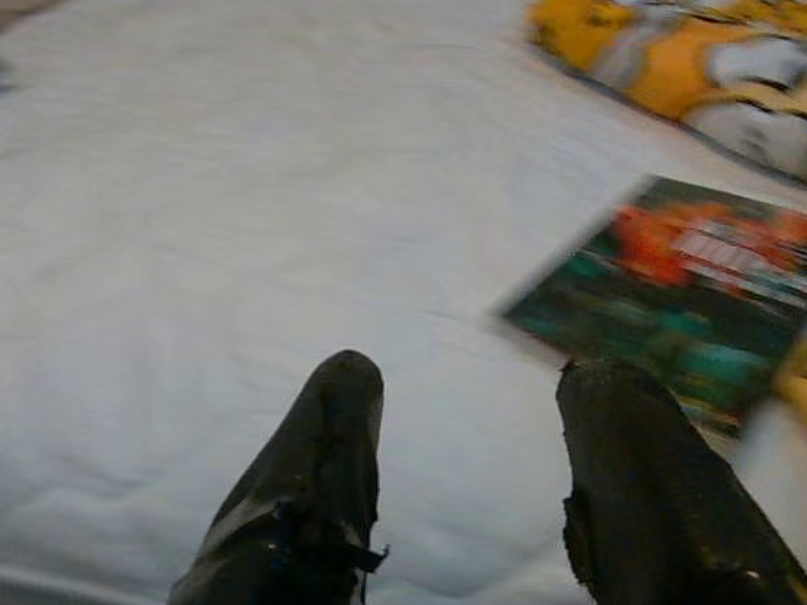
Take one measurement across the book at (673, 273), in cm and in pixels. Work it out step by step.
True size ≈ 13.9 cm
Edges: (596, 232), (795, 338)
Apparent size = √((795 − 596)² + (338 − 232)²) = 225 px
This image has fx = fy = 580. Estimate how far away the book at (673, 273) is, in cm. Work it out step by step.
Distance from the camera = focal length × true size ÷ apparent size = 580 × 13.9 ÷ 225 = 35.8 cm
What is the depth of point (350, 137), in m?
0.539
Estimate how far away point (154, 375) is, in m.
0.347
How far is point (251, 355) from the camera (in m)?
0.350
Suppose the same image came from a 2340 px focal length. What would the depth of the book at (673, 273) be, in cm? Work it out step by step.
Distance from the camera = focal length × true size ÷ apparent size = 2340 × 13.9 ÷ 225 = 144.6 cm
